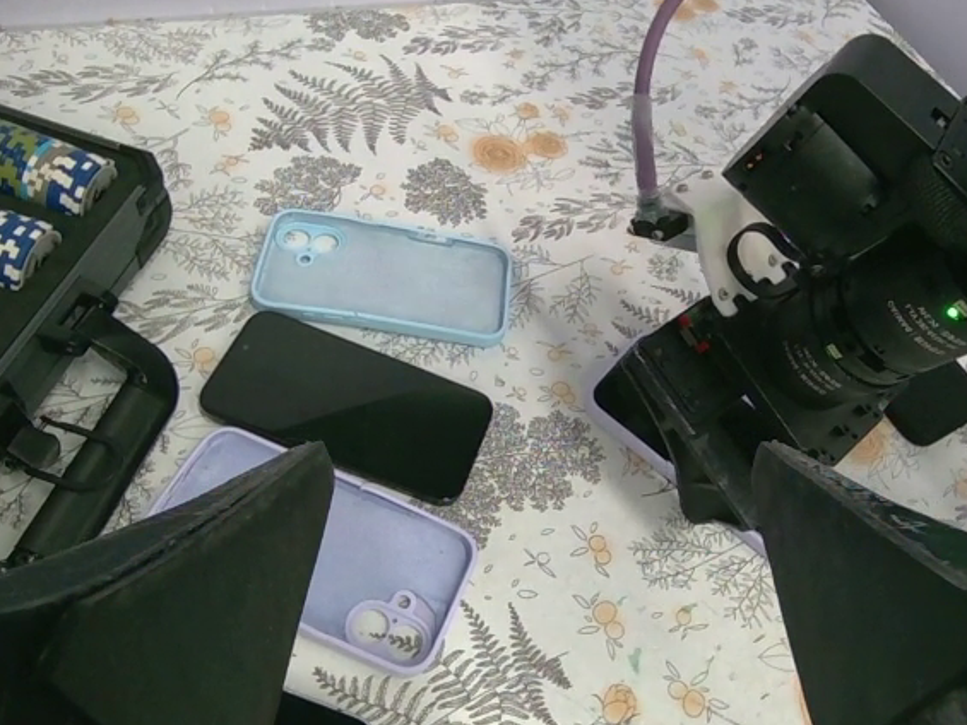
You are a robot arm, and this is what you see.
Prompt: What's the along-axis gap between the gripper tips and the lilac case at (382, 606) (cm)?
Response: 5.7 cm

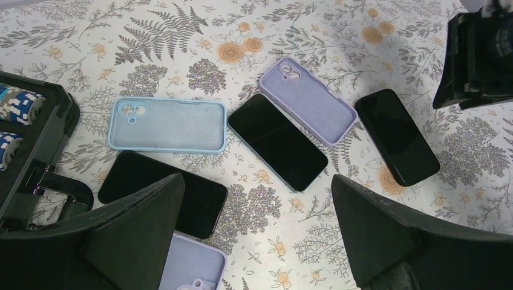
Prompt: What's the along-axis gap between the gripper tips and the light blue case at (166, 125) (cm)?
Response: 17.0 cm

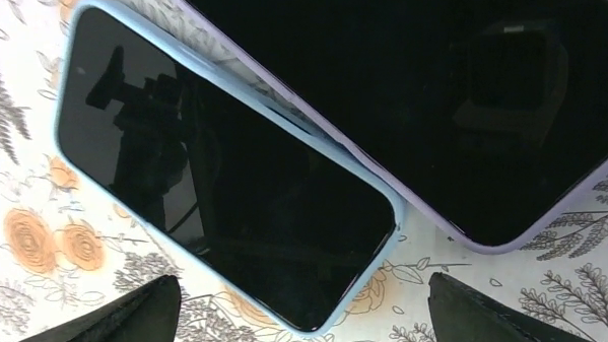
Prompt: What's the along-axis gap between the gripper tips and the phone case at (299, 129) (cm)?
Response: 4.0 cm

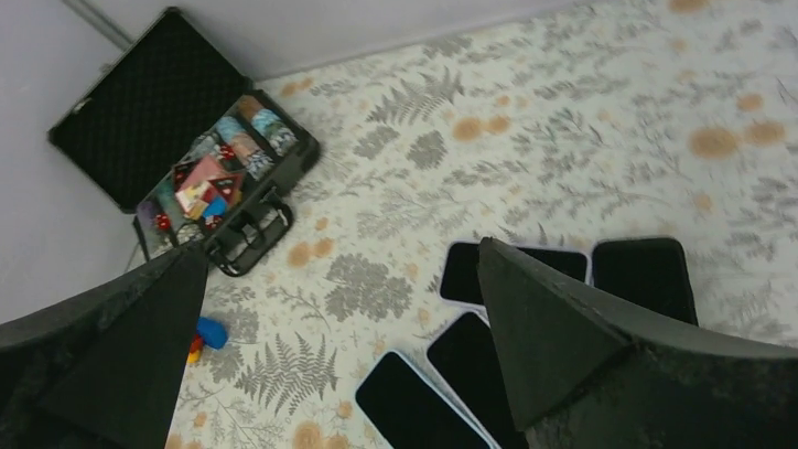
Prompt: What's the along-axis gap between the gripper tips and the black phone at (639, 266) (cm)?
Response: 14.4 cm

